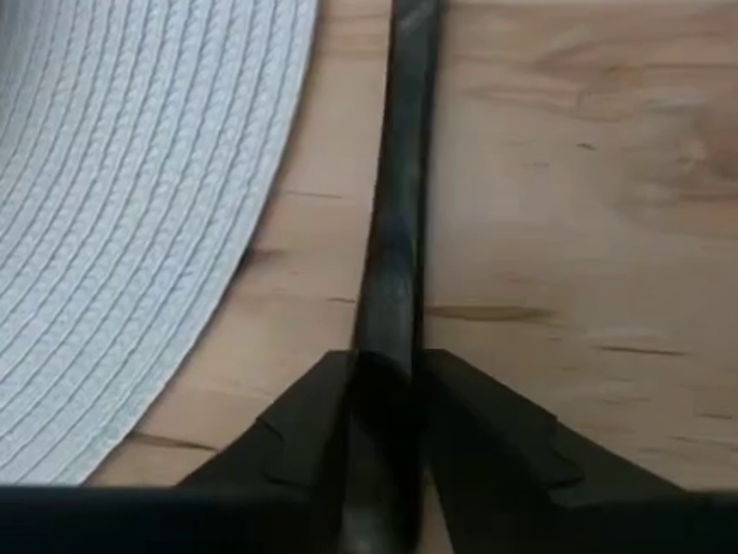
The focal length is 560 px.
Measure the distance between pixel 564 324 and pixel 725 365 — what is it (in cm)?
2.8

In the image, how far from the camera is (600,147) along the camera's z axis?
112 mm

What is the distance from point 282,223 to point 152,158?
0.122 ft

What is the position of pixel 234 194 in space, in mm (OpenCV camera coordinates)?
(-30, -19, 123)

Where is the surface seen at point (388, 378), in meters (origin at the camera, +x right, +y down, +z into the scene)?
(0.004, 0.020, 0.109)

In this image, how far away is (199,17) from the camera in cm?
13.0

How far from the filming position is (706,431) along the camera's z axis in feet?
0.34

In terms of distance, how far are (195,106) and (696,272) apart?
11.1cm

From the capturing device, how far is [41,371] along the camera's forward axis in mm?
131

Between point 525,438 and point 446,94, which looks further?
point 446,94

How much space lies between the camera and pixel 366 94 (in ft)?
0.40

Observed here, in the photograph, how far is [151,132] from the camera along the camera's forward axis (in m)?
0.13

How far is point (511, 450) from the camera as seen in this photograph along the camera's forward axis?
0.219ft

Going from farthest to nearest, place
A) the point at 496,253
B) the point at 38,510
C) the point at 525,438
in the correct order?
the point at 496,253 → the point at 525,438 → the point at 38,510

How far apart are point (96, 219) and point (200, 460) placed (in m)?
0.06

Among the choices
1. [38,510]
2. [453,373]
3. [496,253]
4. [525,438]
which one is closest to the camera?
[38,510]

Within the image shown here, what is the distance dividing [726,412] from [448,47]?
8.9cm

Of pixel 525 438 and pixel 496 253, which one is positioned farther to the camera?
pixel 496 253

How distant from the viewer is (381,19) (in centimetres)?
12.3

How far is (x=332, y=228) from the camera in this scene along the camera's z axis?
0.12 m

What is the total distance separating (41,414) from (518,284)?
115mm

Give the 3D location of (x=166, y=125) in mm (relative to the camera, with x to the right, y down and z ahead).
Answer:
(-49, -36, 130)

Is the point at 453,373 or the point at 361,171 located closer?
the point at 453,373
